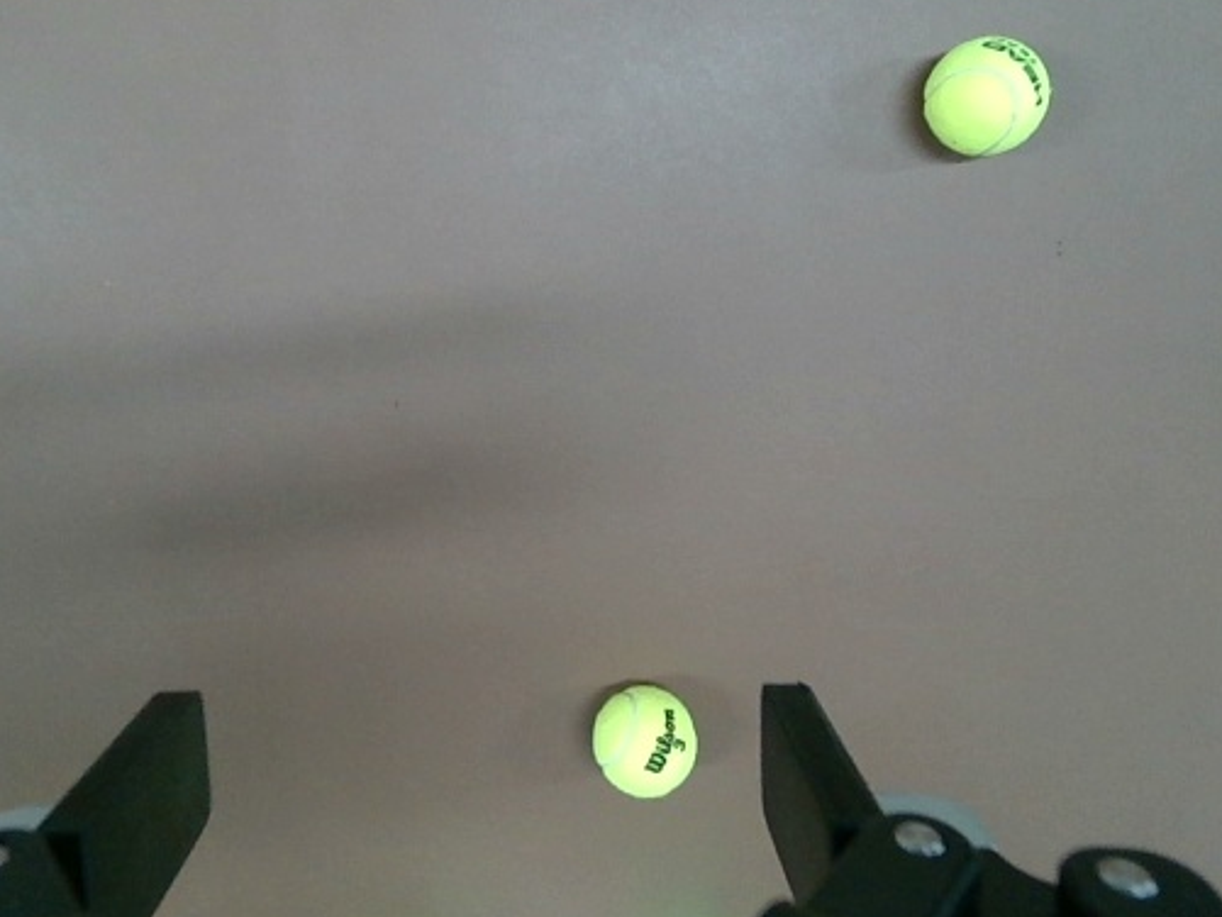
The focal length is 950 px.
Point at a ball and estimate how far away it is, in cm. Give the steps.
Location: (989, 86)
Opposite edges: (987, 37), (987, 154)
Apparent span = 154 − 37 = 117 px
Physical span ≈ 6.5 cm
Distance from the camera = focal length × physical span / apparent span = 950 × 6.5 / 117 = 52.8 cm
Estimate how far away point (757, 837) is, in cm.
66.5
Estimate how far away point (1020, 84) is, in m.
0.519
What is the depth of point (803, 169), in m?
0.583
